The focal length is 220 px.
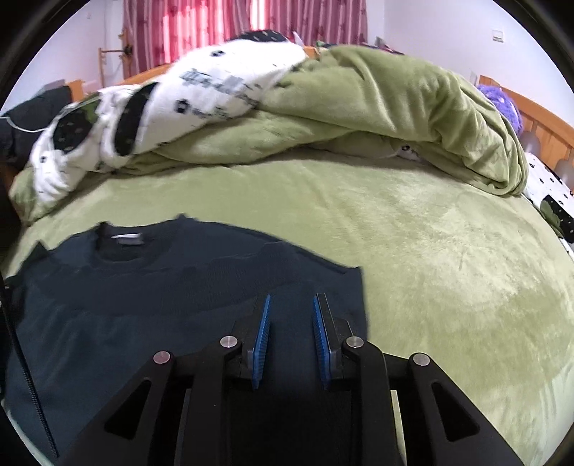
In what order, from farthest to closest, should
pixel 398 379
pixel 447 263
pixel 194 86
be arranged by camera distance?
pixel 194 86 → pixel 447 263 → pixel 398 379

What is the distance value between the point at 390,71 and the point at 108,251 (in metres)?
0.503

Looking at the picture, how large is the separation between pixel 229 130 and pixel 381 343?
381 mm

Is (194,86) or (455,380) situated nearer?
(455,380)

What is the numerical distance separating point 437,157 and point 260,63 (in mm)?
409

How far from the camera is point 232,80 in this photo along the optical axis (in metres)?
0.283

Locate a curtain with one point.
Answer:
(201,32)

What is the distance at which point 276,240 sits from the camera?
0.749 ft

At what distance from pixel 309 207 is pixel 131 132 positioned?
0.364 metres

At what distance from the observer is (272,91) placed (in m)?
0.321

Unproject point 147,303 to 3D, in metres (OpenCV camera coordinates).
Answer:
(-0.133, 0.053, 0.168)

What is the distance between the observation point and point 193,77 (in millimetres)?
263

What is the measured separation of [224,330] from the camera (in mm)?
151

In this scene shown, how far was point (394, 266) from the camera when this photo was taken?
214mm

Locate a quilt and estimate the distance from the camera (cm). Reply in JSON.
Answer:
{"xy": [377, 107], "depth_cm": 29.2}

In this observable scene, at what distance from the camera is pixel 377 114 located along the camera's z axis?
297 mm

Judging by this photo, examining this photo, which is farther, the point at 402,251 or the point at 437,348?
the point at 402,251

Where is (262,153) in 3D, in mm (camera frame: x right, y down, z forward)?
(-49, -157, 355)

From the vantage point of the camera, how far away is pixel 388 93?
0.277 metres
